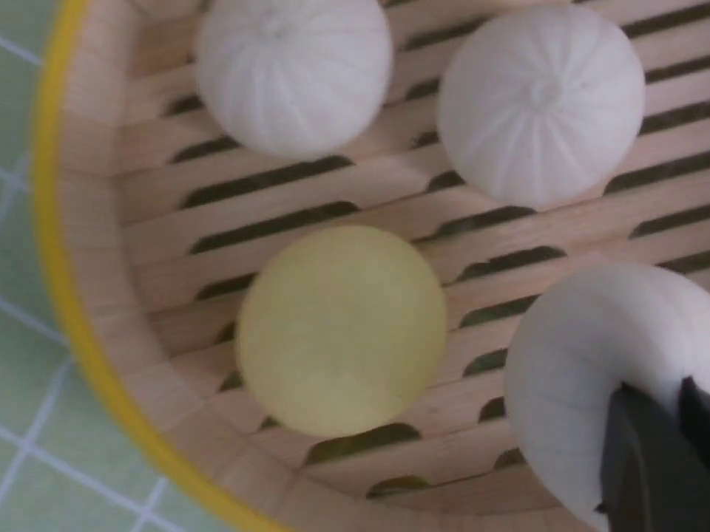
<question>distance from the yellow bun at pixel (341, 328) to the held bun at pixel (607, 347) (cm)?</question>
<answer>7.3 cm</answer>
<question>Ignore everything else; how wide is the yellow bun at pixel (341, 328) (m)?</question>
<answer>0.058 m</answer>
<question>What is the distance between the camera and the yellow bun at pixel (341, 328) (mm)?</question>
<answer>168 mm</answer>
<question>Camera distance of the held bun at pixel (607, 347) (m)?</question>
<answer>0.113 m</answer>
